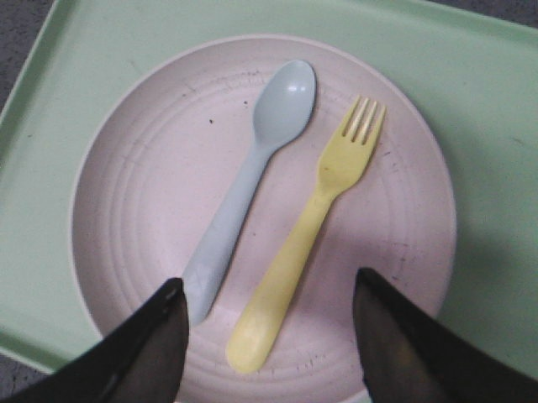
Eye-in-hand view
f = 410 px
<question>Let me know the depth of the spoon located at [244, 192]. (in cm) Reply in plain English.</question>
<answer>Maybe 22.6 cm.</answer>
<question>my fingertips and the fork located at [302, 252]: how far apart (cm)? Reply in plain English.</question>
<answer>Looks like 10.2 cm.</answer>
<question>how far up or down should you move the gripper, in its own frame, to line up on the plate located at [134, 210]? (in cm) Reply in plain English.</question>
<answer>Move the gripper 2.1 cm down.</answer>
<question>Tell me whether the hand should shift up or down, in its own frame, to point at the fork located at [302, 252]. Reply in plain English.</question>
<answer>Go down.</answer>
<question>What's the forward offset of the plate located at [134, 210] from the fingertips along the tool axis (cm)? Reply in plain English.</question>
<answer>Roughly 11.8 cm ahead of the tips.</answer>
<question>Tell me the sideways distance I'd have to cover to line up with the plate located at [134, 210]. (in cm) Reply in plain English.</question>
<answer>7.8 cm left or so.</answer>
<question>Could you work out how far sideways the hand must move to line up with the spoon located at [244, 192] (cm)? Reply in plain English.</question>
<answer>Roughly 1.6 cm left.</answer>
